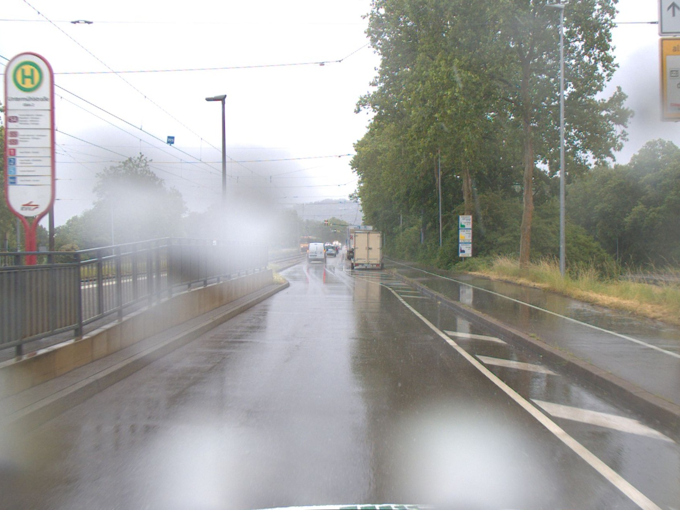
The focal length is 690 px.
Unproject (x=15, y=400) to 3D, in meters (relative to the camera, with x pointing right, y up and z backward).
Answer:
(-2.86, -1.23, -6.14)

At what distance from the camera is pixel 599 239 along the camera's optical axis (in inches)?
1765

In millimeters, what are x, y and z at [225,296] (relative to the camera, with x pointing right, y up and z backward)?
(-2725, -946, -16437)

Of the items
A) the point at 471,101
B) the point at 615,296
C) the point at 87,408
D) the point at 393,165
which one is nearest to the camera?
the point at 87,408

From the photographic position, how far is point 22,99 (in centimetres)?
775

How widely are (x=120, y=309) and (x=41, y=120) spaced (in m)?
2.75

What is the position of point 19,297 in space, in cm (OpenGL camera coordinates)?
(-306, -39, -664)

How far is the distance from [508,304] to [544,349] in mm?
28951

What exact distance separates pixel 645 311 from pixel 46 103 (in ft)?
41.7

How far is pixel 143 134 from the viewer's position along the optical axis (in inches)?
1134

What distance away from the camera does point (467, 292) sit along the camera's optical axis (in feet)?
128

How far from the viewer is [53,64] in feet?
26.2

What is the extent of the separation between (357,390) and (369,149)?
68.9m

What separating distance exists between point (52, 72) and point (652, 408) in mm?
7230

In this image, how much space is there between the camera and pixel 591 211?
14382mm

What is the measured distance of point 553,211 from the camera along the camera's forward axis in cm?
4218

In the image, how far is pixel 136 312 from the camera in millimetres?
10169

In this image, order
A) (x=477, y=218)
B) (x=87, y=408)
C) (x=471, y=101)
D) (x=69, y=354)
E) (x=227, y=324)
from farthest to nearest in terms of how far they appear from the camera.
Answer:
1. (x=477, y=218)
2. (x=471, y=101)
3. (x=227, y=324)
4. (x=69, y=354)
5. (x=87, y=408)

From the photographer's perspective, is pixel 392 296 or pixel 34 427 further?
pixel 392 296

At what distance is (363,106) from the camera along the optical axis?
52916mm

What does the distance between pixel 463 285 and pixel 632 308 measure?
23476 millimetres

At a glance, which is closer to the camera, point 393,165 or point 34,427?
point 34,427

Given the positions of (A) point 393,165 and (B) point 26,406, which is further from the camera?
(A) point 393,165
